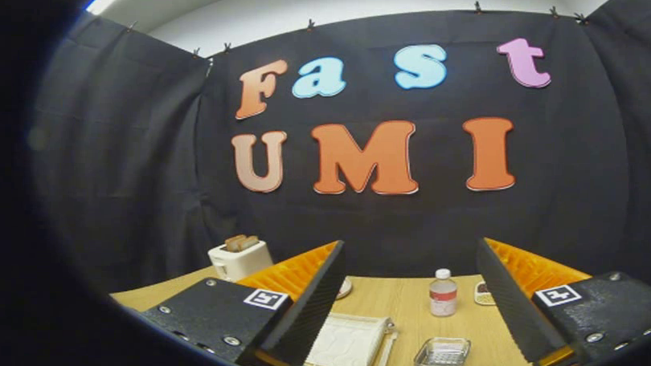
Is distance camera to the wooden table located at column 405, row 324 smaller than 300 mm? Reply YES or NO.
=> NO
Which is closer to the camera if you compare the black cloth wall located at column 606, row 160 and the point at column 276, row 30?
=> The black cloth wall located at column 606, row 160
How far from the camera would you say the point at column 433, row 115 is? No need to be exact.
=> 689 mm
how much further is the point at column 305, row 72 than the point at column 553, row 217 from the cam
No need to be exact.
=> 320 mm
